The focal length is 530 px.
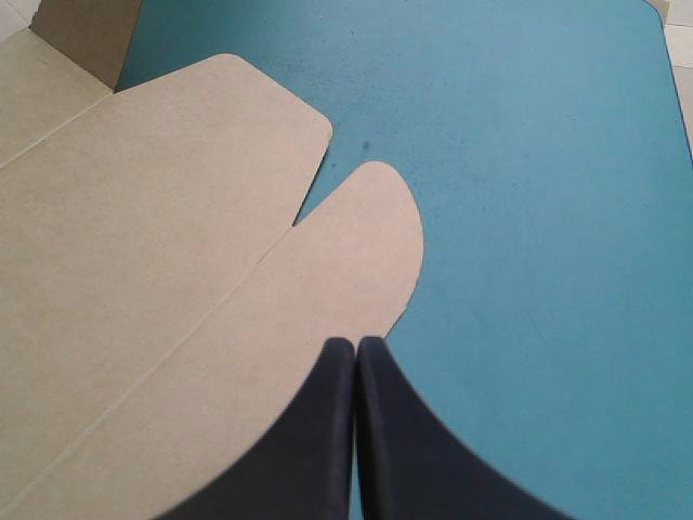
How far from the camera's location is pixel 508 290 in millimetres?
407

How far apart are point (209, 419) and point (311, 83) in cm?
29.9

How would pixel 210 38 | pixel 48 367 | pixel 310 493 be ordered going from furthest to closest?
pixel 210 38 → pixel 48 367 → pixel 310 493

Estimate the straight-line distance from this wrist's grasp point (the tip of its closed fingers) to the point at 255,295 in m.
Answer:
0.25

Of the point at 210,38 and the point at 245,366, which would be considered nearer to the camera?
the point at 245,366

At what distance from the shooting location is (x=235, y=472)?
0.07 meters

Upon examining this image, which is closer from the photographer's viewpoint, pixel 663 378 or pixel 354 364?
pixel 354 364

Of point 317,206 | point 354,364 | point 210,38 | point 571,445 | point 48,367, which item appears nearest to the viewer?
point 354,364

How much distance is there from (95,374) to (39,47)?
0.918ft

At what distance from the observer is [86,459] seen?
11.49 inches

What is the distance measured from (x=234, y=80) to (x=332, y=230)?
0.17 meters

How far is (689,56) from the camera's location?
80.6 centimetres

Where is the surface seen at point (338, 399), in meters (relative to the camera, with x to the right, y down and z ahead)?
(-0.001, 0.028, 0.091)

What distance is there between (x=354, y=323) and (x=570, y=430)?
0.520ft

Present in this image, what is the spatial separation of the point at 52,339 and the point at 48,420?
4.7 cm

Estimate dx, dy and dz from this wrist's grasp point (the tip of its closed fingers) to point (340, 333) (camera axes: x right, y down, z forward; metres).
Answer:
(-0.005, 0.034, 0.238)

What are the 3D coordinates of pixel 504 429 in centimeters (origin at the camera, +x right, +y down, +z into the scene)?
(10.3, 12.6, 34.9)

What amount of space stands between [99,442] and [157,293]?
9.3 centimetres

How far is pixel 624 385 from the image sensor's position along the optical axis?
383 millimetres

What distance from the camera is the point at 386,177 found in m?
0.44

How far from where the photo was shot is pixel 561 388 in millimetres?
372

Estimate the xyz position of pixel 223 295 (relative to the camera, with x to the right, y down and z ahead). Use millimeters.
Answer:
(-81, 40, 356)

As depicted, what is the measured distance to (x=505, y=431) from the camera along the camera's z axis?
34.8 cm

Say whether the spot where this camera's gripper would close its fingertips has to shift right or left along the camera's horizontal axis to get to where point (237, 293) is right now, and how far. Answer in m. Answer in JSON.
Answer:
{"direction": "left", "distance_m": 0.074}

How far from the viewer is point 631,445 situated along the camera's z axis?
1.183 ft

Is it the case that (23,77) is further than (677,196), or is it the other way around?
(677,196)

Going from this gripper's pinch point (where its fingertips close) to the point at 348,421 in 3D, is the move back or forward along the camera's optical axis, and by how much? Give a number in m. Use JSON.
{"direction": "back", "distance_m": 0.031}
